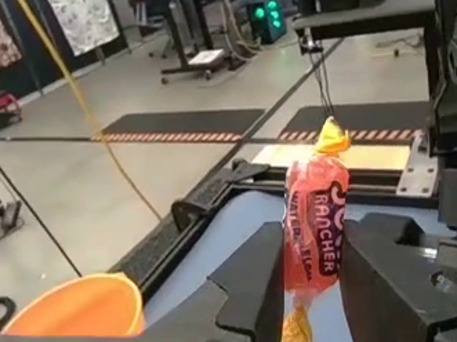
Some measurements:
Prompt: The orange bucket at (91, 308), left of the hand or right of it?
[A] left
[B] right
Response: A

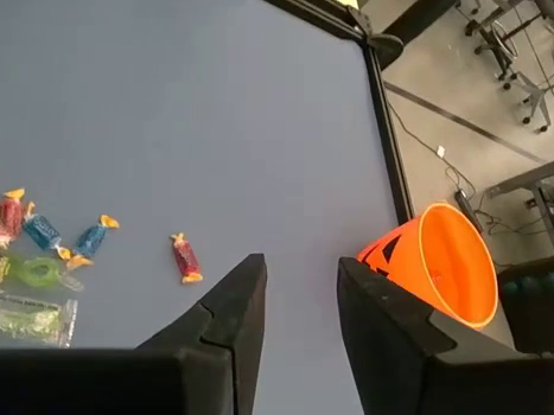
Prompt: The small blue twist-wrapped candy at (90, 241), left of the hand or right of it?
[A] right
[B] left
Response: B

